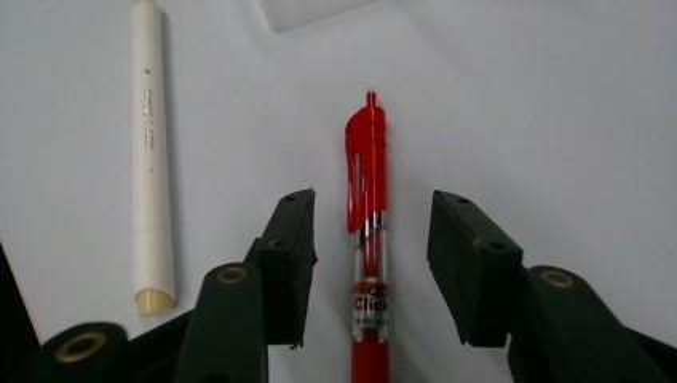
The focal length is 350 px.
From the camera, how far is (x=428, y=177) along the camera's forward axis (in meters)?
0.136

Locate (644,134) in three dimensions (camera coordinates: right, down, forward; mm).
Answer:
(123, -23, 138)

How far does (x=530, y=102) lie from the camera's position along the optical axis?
146 mm

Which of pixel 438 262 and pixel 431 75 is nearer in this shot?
pixel 438 262

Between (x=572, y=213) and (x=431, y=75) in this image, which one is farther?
(x=431, y=75)

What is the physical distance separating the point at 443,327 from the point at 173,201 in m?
0.111

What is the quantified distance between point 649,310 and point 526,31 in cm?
12.3

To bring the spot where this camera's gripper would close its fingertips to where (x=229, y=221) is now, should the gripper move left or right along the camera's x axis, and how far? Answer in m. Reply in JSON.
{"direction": "left", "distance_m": 0.051}

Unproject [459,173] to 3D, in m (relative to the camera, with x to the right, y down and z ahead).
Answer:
(0.047, -0.007, 0.136)

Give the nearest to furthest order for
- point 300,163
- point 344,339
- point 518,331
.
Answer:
point 518,331 < point 344,339 < point 300,163

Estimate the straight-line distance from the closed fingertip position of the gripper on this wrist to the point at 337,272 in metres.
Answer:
0.027

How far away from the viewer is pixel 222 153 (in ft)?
0.471

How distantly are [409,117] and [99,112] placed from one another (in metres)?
0.136

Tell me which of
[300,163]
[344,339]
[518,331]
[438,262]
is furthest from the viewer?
[300,163]

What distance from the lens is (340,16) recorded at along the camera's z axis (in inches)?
6.56

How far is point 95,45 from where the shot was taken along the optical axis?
16.7 cm

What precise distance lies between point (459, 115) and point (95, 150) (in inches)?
6.09

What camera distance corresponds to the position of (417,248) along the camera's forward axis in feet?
0.416

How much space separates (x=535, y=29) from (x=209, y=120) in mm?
154

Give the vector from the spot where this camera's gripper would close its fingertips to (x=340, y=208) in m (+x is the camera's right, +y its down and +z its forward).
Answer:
(-0.008, 0.000, 0.021)

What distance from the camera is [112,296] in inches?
4.93

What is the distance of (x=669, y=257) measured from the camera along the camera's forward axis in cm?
12.1

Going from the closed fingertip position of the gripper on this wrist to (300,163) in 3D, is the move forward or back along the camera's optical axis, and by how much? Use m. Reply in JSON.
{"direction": "forward", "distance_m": 0.028}

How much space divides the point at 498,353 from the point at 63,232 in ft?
0.542

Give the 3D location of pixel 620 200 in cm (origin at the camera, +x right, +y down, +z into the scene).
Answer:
(10.6, 0.3, 12.9)

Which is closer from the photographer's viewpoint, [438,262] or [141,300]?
[438,262]

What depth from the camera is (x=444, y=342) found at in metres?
0.116
